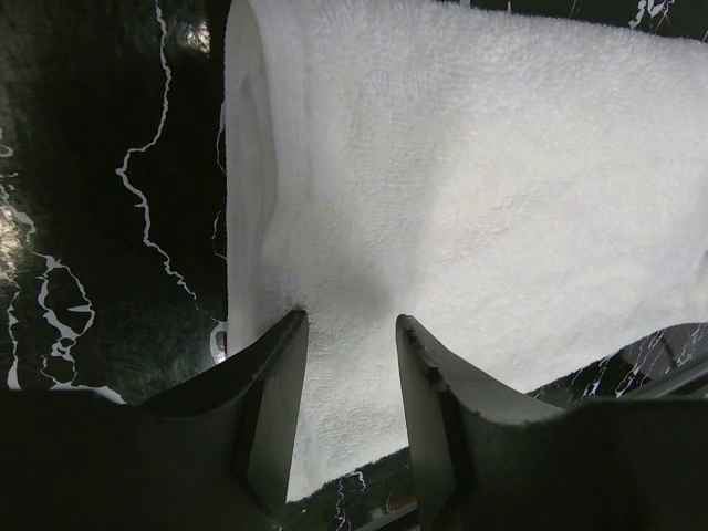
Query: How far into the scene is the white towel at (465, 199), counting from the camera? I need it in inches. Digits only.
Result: 6.0
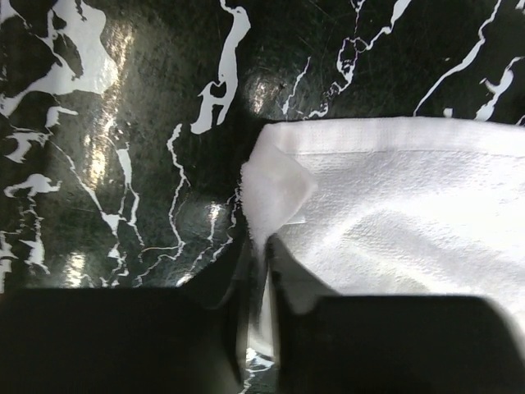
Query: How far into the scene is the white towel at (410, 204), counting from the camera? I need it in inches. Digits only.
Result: 6.6
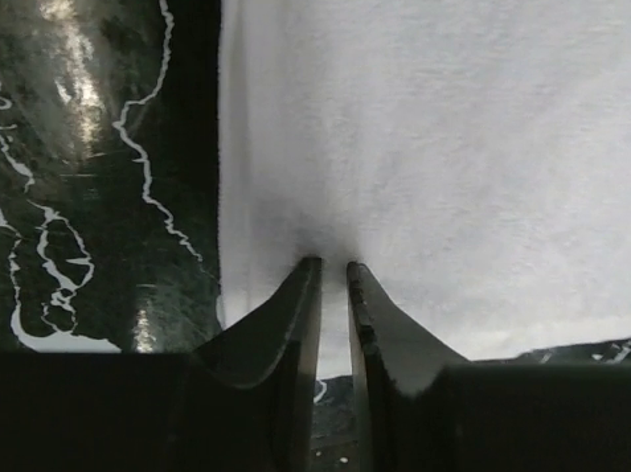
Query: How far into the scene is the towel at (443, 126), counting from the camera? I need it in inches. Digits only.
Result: 5.2
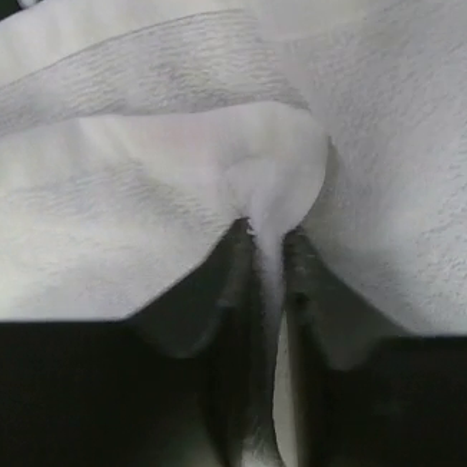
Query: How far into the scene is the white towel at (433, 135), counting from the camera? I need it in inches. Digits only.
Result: 5.2
